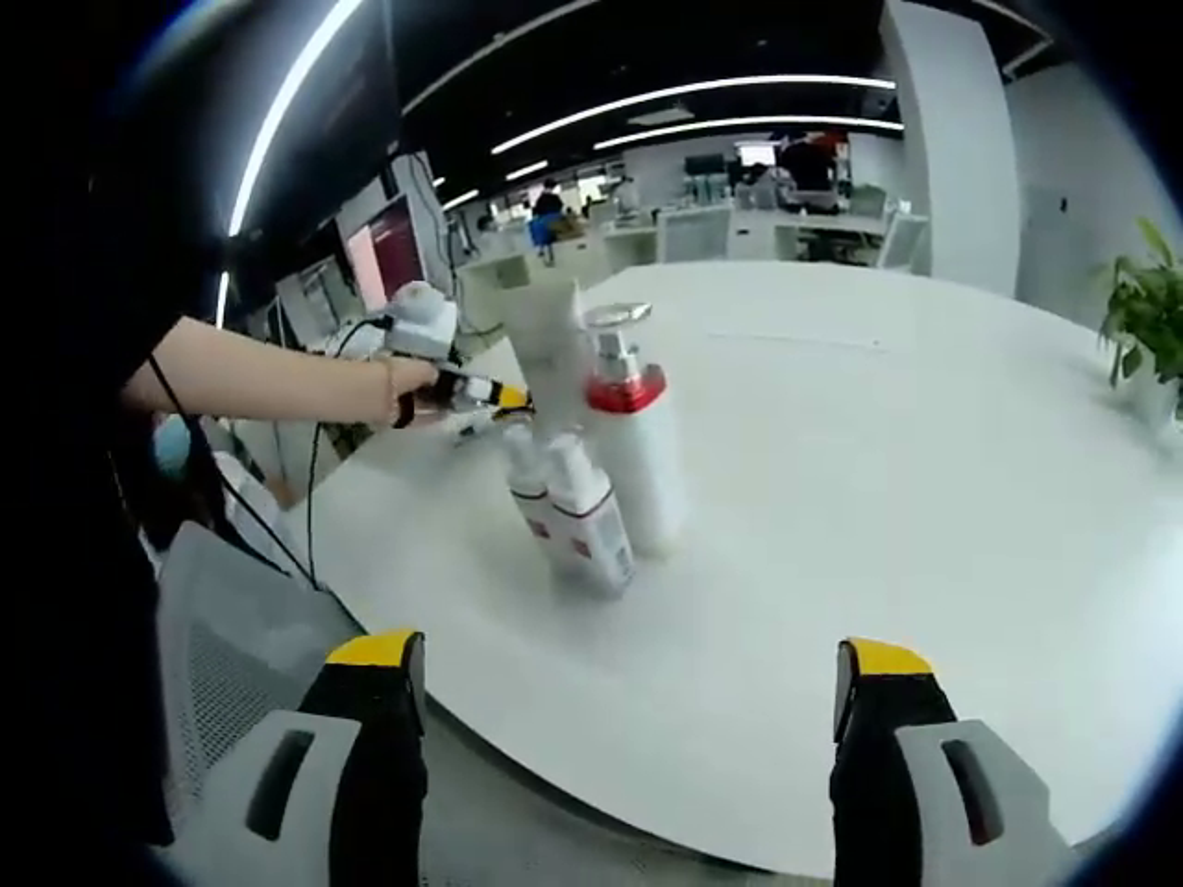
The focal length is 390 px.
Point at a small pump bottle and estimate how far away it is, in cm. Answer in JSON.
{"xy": [588, 527], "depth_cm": 21.0}
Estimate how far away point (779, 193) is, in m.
2.974
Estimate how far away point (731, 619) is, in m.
0.218
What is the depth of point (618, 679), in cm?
20.3
